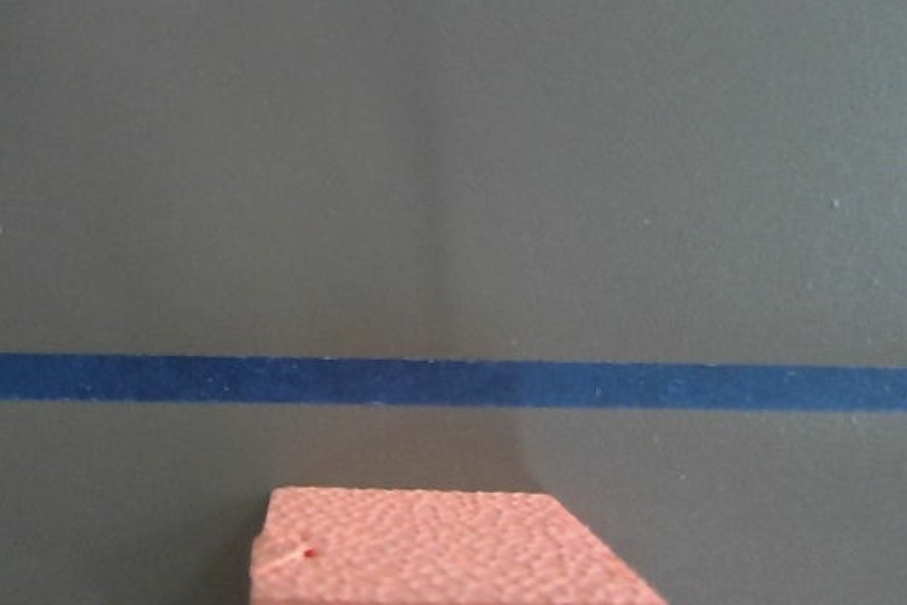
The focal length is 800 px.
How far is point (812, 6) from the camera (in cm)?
18.3
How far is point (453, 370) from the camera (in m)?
0.173
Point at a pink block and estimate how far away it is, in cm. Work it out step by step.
Location: (358, 567)
Edge pixels: (251, 566), (627, 566)
Apparent size = 627 - 251 = 376 px
Physical size ≈ 6.1 cm
Depth = focal length * physical size / apparent size = 800 * 6.1 / 376 = 13.0 cm
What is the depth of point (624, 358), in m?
0.175
